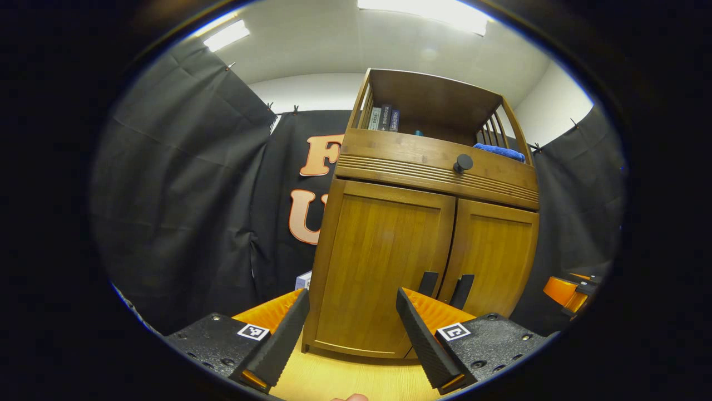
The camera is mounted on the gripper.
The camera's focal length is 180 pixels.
farther from camera: the surface at (342,213) or the small box located at (303,280)? Answer: The small box located at (303,280).
Which is further into the scene, the surface at (260,123) or the round dark knob located at (463,162)? Answer: The surface at (260,123).
Please determine how far apart the surface at (280,229) and the small box located at (303,280) are. Answer: 24.3 inches.
How far back from the lens is the surface at (280,229)? Answer: 43.7 inches.
How far from the round dark knob located at (463,162) is the surface at (281,243)? Answer: 44.8 inches.
What's the distance to the surface at (497,200) from the camera position? Answer: 12.2 inches.
Depth to the surface at (470,112), please. Answer: 25.1 inches.
Find the distance between the surface at (329,161) and the camera. Answer: 44.5 inches.
